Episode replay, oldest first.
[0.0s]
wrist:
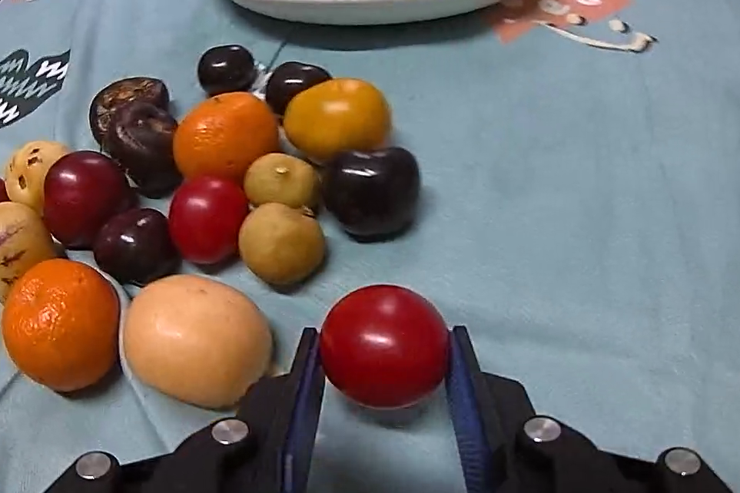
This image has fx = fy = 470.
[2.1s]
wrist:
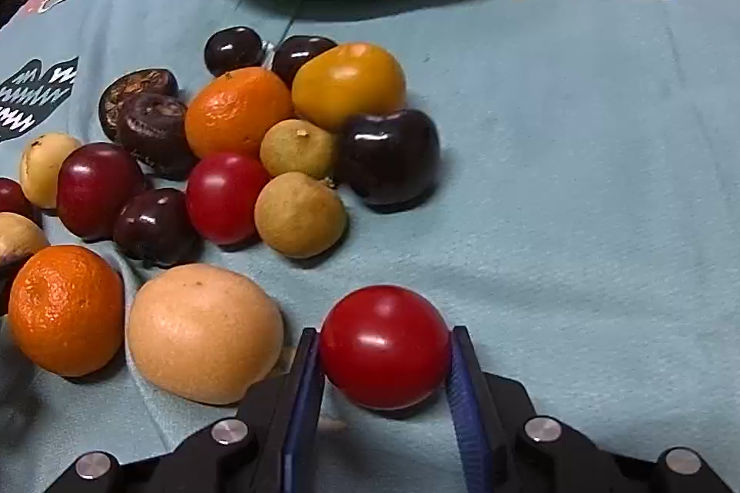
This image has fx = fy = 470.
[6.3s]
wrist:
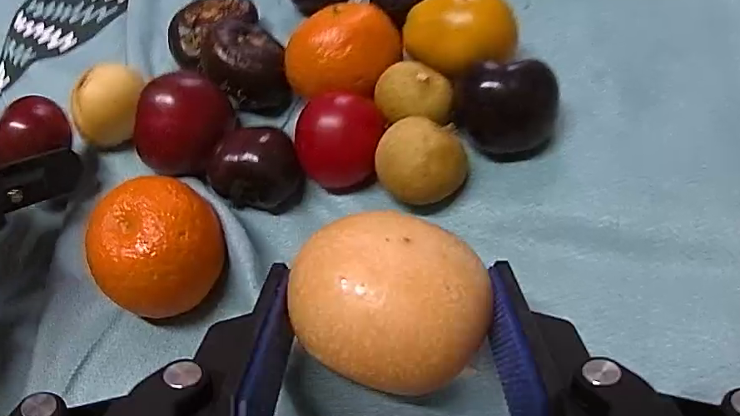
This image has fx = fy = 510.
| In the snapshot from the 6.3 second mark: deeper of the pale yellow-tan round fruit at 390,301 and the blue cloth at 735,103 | blue cloth |
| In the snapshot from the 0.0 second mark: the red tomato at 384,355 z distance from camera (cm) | 10.1 |
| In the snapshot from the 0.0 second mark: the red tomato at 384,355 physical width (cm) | 3.0 |
